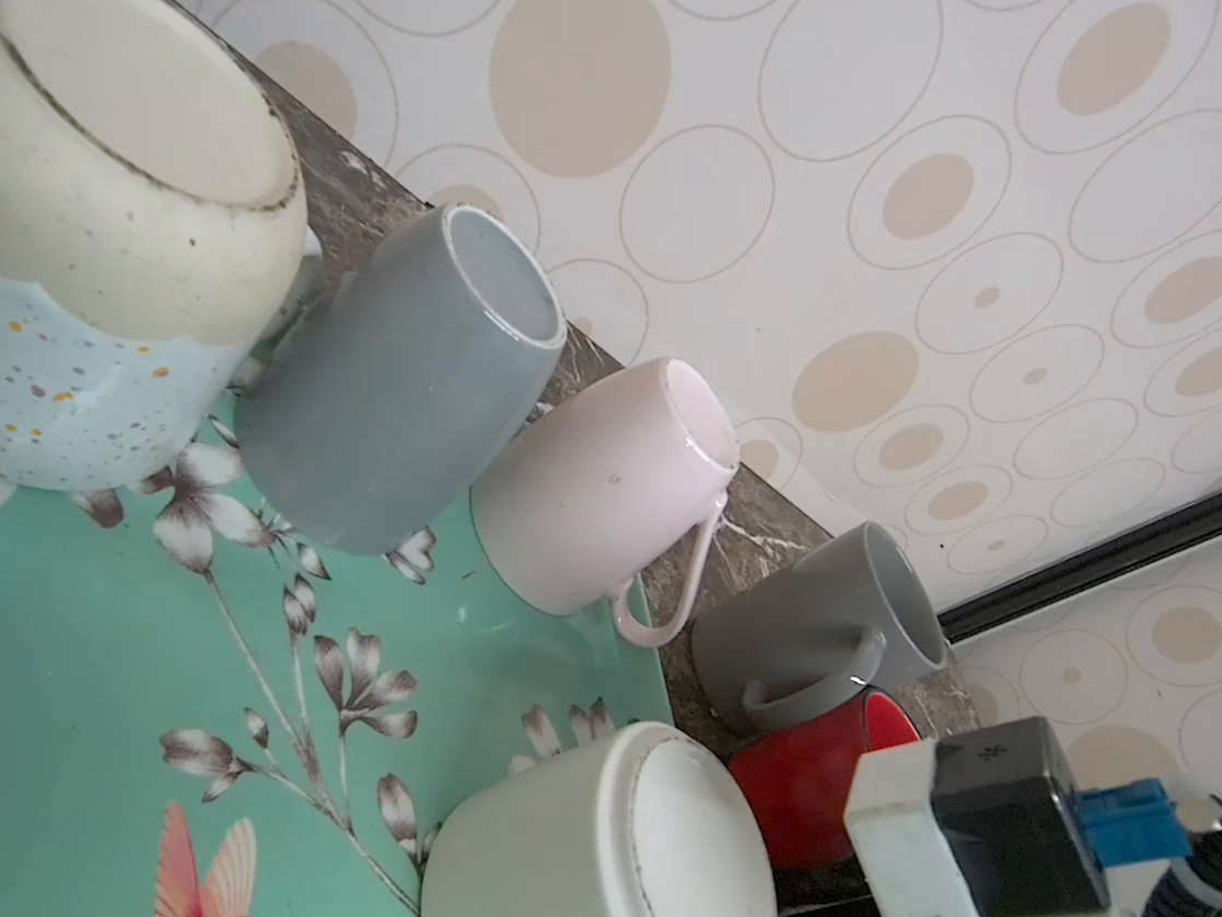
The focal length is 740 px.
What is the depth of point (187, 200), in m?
0.159
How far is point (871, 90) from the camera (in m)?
0.446
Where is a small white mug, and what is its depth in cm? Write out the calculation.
Position in the image: (612, 476)
Endpoints: (558, 613), (650, 362)
Span in pixels = √((650 − 558)² + (613 − 362)²) = 267 px
Real span ≈ 11.3 cm
Depth = focal length × real span / span in pixels = 740 × 11.3 / 267 = 31.3 cm
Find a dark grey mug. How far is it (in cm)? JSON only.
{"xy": [831, 632], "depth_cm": 37.3}
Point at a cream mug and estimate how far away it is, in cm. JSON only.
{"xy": [77, 247], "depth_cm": 15.3}
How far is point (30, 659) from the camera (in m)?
0.185
